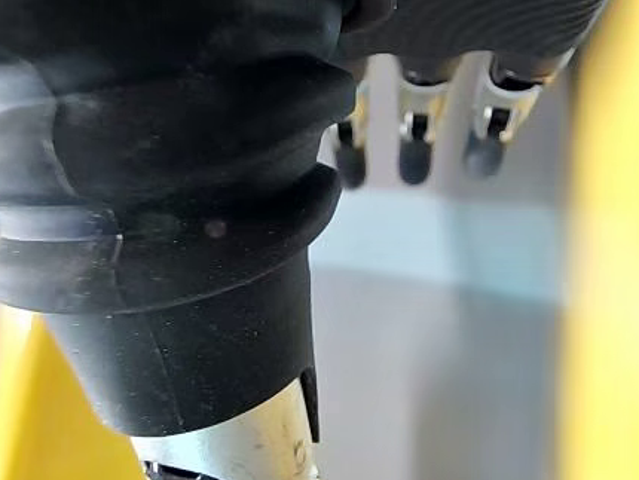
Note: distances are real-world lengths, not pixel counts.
Prompt: How far would I have to move to get from the spot at pixel (177, 449) to the spot at pixel (159, 363) in a straight line? Tell me briefly.
Response: Roughly 2.1 centimetres.

Prompt: Less than 10 centimetres between the lens and the spot at pixel (239, 150)?
Response: yes

Prompt: please estimate depth for the spot at pixel (159, 363)
Tell me briefly.
Response: Close to 7.6 centimetres.

Prompt: How far is the spot at pixel (349, 33) from me, looking through this camera? Tell me briefly.
Response: Somewhere near 7.9 centimetres.

Prompt: Checking: how far is the spot at pixel (177, 449) from my camera right now? Tell me briefly.
Response: I'd say 8.6 centimetres.

